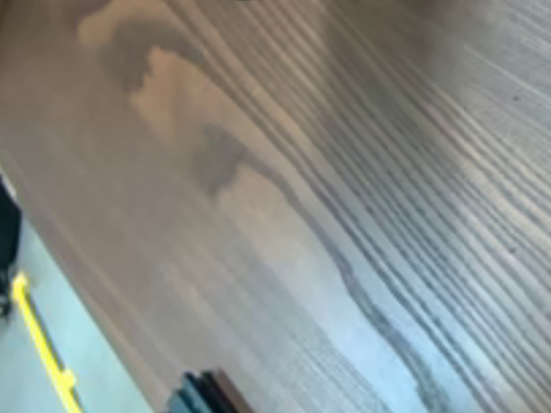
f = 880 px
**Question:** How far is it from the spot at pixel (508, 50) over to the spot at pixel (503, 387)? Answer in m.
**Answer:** That's roughly 0.165 m.

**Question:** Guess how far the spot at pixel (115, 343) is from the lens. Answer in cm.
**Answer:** About 64.8 cm.

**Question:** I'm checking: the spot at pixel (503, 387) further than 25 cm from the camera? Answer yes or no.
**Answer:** Yes

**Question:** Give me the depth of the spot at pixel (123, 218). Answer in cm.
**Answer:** Depth: 65.2 cm.

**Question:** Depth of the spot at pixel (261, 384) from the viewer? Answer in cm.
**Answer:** 53.5 cm or so.

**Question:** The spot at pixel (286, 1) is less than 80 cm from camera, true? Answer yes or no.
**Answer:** Yes

